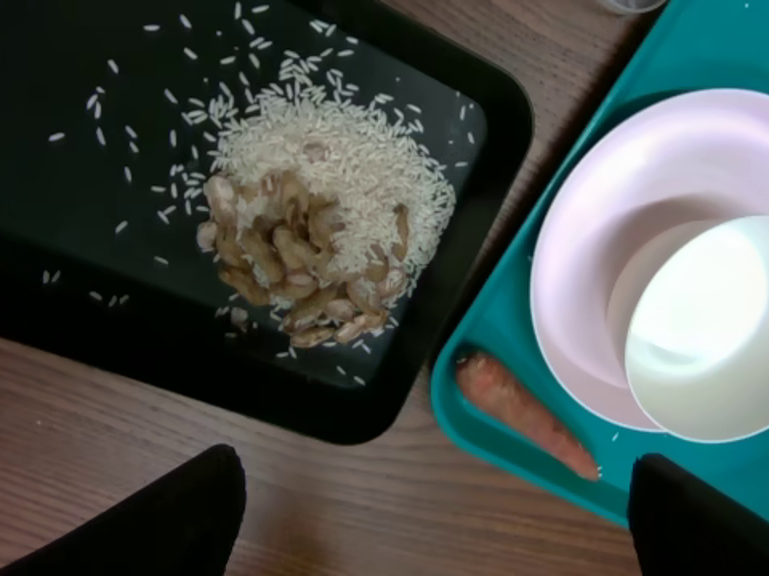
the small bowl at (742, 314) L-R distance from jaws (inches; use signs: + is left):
-6.8
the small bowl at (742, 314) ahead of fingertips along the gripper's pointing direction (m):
0.188
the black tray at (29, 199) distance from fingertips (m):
0.243
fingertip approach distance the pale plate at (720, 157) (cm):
20.2
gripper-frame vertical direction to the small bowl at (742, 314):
down
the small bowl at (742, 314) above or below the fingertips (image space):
above
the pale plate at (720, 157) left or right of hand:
right
